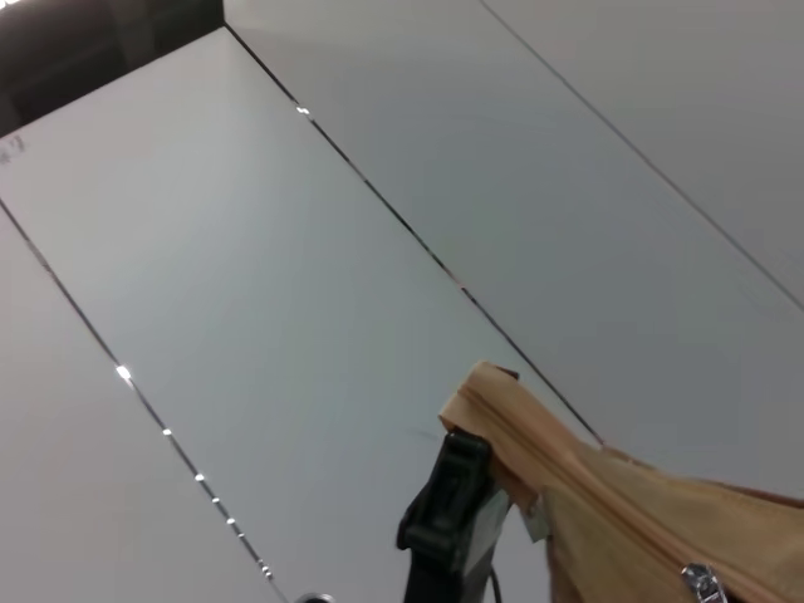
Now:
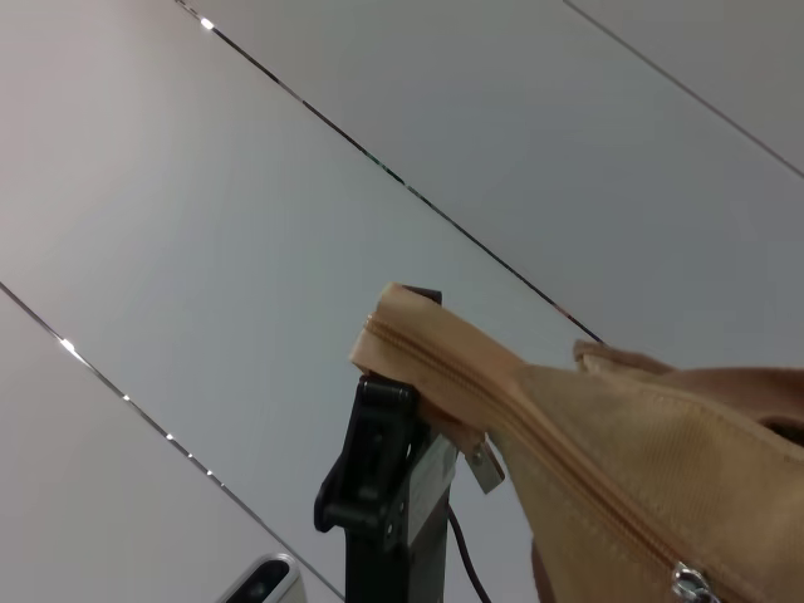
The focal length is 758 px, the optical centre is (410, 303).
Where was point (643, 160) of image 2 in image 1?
[692, 303]
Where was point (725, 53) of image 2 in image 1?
[777, 223]
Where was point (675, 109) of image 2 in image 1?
[726, 264]
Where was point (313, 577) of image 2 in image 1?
out of view
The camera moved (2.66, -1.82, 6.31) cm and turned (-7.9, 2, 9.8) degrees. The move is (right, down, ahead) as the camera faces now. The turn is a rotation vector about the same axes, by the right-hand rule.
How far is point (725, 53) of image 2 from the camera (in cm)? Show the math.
Match in image 1: (777, 223)
Lens distortion: small
Corrected for the turn = (777, 223) rotated by (7.9, -2, -9.8) degrees = (727, 57)
Shift in y = 57 - 53 = 4 px, too small to triangulate
Depth by eye ≈ 49.2 cm
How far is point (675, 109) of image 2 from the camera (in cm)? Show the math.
Match in image 1: (726, 264)
Lens distortion: small
Corrected for the turn = (726, 264) rotated by (7.9, -2, -9.8) degrees = (682, 108)
Shift in x = 682 - 675 = 7 px, too small to triangulate
Depth by eye ≈ 55.6 cm
